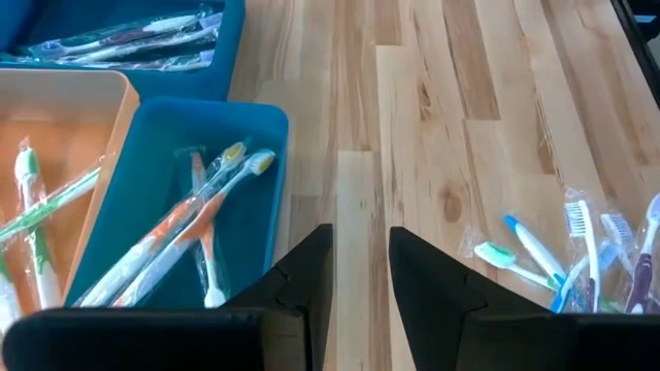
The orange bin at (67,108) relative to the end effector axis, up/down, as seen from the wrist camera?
up by 0.019 m
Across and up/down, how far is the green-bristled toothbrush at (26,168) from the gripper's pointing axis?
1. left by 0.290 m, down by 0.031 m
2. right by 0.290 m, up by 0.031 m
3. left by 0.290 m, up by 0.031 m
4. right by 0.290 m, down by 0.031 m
1
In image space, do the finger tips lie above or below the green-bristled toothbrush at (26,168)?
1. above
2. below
2
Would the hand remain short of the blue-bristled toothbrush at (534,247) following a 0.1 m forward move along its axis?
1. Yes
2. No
1
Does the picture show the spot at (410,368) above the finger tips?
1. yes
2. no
2
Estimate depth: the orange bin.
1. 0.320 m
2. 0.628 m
1
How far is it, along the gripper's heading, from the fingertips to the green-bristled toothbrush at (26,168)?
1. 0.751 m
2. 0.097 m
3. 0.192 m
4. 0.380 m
3
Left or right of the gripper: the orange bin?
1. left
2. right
1
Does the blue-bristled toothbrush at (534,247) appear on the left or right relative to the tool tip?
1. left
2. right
2
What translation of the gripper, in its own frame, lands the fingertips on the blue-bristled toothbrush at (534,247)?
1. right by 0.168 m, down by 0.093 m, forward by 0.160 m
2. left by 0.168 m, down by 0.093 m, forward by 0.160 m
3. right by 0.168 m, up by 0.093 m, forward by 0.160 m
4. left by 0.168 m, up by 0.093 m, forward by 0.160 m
1
